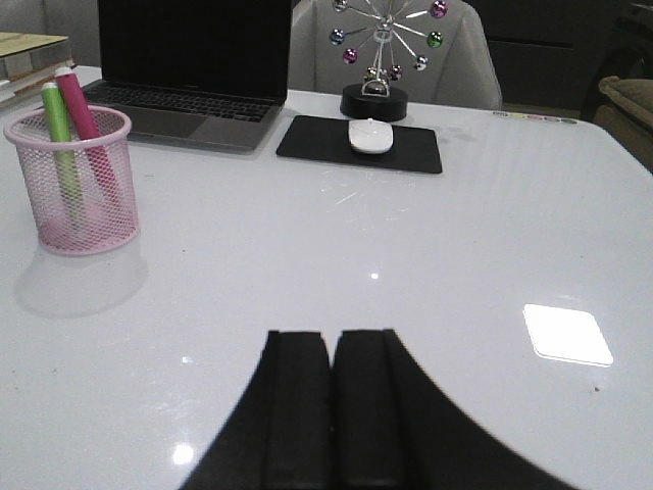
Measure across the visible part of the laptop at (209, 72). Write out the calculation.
True span ≈ 29.5 cm
Edges: (102, 66), (287, 77)
Apparent span = sqrt((287 - 102)^2 + (77 - 66)^2) = 185 px
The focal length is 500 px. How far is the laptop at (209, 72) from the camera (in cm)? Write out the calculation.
Depth = focal length * true span / apparent span = 500 * 29.5 / 185 = 79.7 cm
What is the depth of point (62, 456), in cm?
26.4
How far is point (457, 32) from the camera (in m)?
0.952
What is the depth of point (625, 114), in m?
1.405
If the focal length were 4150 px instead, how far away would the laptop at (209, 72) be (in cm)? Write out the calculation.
Depth = focal length * true span / apparent span = 4150 * 29.5 / 185 = 661.8 cm
